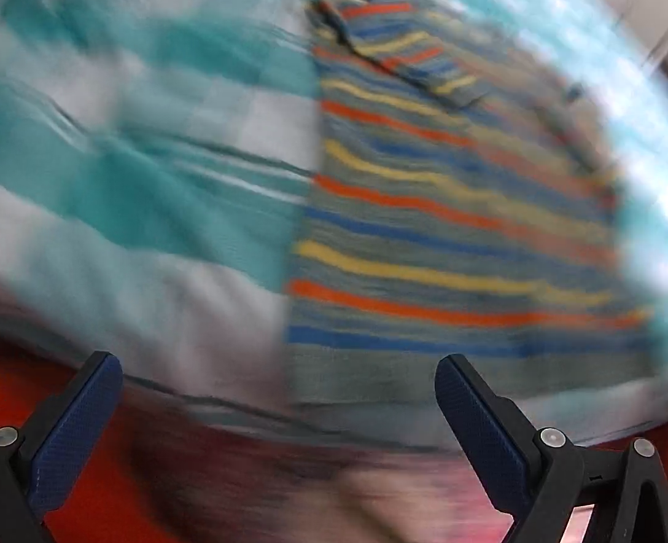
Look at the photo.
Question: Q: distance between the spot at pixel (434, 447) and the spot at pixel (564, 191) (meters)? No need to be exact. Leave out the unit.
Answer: 0.27

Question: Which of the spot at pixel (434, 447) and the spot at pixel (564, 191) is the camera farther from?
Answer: spot at pixel (564, 191)

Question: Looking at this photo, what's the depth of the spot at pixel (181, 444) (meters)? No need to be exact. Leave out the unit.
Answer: 0.54

